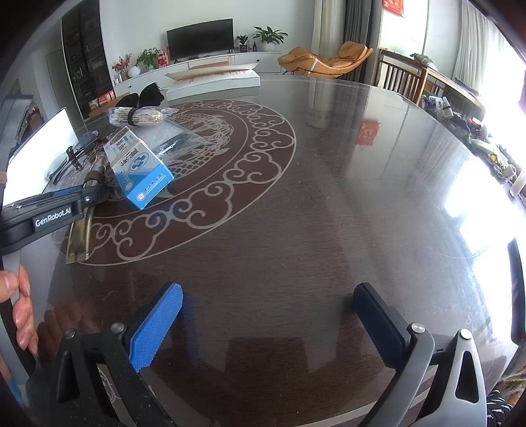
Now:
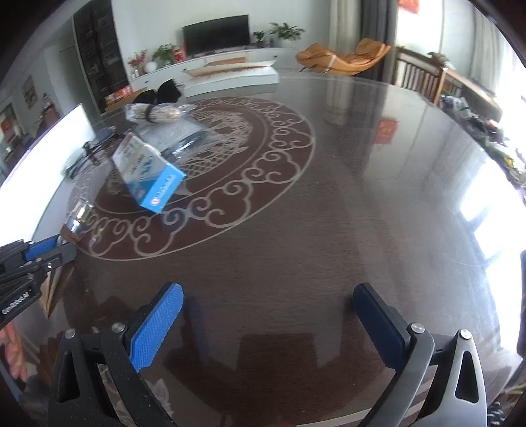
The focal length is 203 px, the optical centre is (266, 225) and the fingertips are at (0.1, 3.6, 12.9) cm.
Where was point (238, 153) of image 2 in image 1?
[219, 154]
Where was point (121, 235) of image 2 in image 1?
[103, 240]
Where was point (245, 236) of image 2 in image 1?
[227, 236]
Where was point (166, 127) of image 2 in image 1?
[148, 131]
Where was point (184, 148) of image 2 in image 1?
[166, 151]
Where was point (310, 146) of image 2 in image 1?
[292, 147]
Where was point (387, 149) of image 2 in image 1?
[369, 150]
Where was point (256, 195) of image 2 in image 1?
[238, 196]
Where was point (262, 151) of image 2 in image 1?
[244, 152]
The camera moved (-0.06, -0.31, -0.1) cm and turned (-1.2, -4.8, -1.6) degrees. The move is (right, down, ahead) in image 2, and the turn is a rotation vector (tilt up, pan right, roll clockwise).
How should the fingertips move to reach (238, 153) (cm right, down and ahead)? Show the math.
Same point in image 1: (219, 154)
Lens distortion: small
Without the rotation = (219, 154) rotated by (1.2, 4.8, 1.6) degrees = (238, 149)
Disparity in y = 149 - 153 = -4 px, too small to triangulate
Depth ~ 19.8 cm
Right of the camera ~ -2.9 cm
Down from the camera ~ -7.5 cm
From the fingertips = (right, down, depth) - fingertips = (-2.9, -7.5, 19.8) - (0.1, 3.6, 12.9) = (-3.0, -11.1, 6.9) cm
Between the fingers? no
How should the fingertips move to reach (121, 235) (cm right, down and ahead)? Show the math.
Same point in image 1: (103, 240)
Lens distortion: too large to triangulate
Depth ~ 14.6 cm
Right of the camera ~ -12.9 cm
Down from the camera ~ 0.9 cm
From the fingertips = (right, down, depth) - fingertips = (-12.9, 0.9, 14.6) - (0.1, 3.6, 12.9) = (-13.0, -2.7, 1.7) cm
Between the fingers? no
